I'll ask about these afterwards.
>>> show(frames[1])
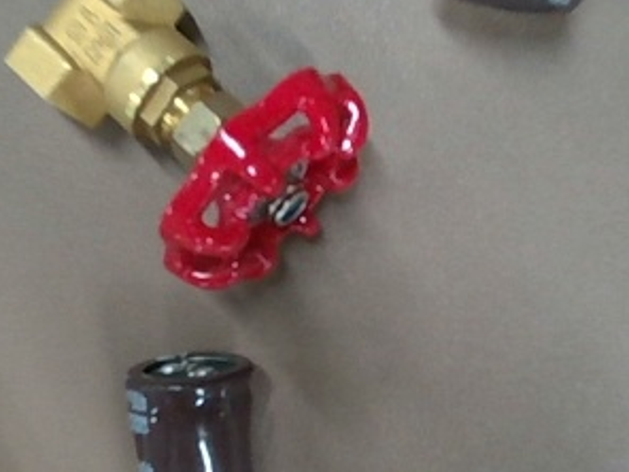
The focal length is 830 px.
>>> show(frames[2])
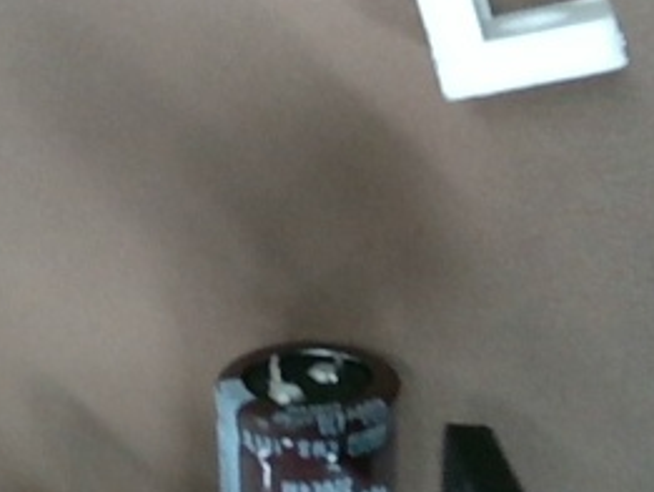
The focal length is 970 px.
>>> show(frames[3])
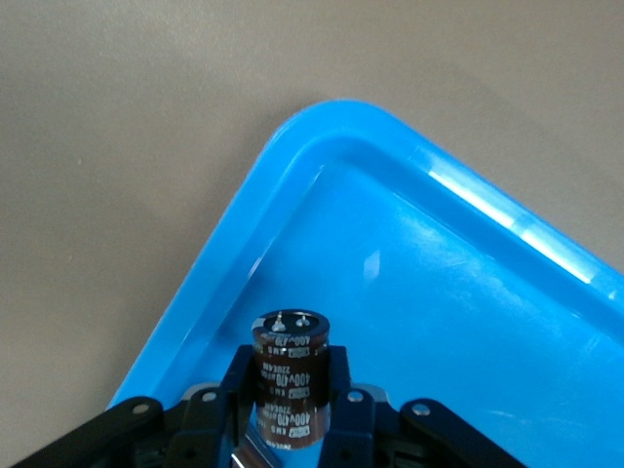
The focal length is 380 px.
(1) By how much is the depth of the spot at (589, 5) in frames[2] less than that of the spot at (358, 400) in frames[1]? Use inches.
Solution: 2.2
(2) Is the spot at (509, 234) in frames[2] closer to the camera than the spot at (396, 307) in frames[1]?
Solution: Yes.
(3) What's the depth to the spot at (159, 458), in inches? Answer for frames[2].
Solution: 7.5
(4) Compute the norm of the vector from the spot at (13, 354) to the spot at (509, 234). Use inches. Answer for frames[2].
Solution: 3.7
